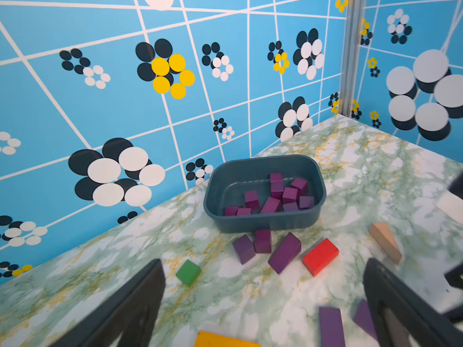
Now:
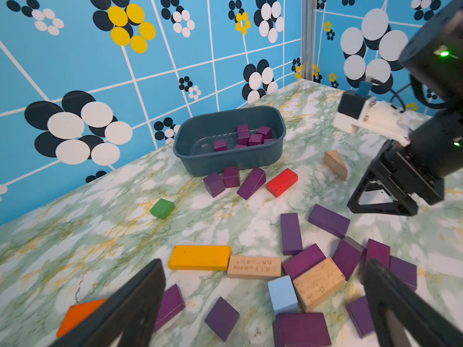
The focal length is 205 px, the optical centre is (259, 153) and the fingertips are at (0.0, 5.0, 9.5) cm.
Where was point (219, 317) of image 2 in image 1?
out of view
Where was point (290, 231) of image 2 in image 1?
[332, 336]
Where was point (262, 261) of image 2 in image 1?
out of view
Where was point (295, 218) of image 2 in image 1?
[338, 317]
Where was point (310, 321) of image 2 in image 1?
out of view
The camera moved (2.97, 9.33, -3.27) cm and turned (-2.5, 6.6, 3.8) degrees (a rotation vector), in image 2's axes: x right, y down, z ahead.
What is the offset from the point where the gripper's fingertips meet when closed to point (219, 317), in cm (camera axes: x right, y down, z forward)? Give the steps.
In image 1: out of view, so can't triangulate
Estimated depth: about 24.9 cm
Right of the camera: about -4.9 cm
Down from the camera: about 18.8 cm
From the fingertips = (right, down, depth) - fingertips = (-4.9, 18.8, 24.9) - (0.0, 5.0, 9.5) = (-4.9, 13.8, 15.4) cm
Between the fingers? no
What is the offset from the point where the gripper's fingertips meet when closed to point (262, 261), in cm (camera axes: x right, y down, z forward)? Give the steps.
In image 1: out of view, so can't triangulate
Estimated depth: about 29.3 cm
Right of the camera: about 0.5 cm
Down from the camera: about 14.5 cm
From the fingertips = (right, down, depth) - fingertips = (0.5, 14.5, 29.3) - (0.0, 5.0, 9.5) = (0.5, 9.5, 19.8) cm
Between the fingers? no
